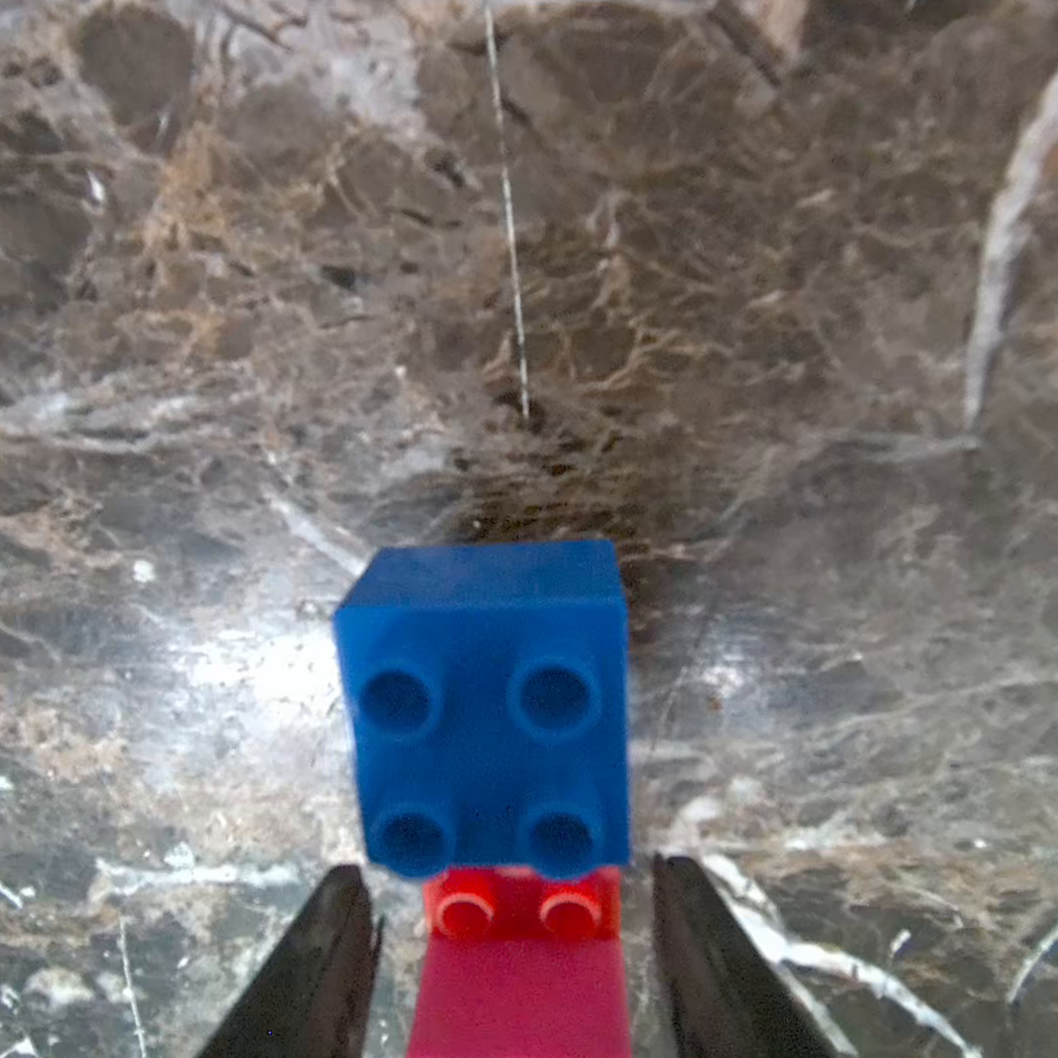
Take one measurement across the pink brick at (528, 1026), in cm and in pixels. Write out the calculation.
True span ≈ 2.9 cm
Edges: (414, 1026), (628, 1026)
Span in the image = 628 − 414 = 214 px
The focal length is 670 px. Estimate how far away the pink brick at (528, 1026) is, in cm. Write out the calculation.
Distance from the camera = focal length × true span ÷ span in the image = 670 × 2.9 ÷ 214 = 9.1 cm
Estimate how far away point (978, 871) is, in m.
0.123
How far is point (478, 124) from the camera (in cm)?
9.0
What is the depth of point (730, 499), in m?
0.104
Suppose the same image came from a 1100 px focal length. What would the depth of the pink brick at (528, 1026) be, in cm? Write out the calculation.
Distance from the camera = focal length × true span ÷ span in the image = 1100 × 2.9 ÷ 214 = 14.9 cm
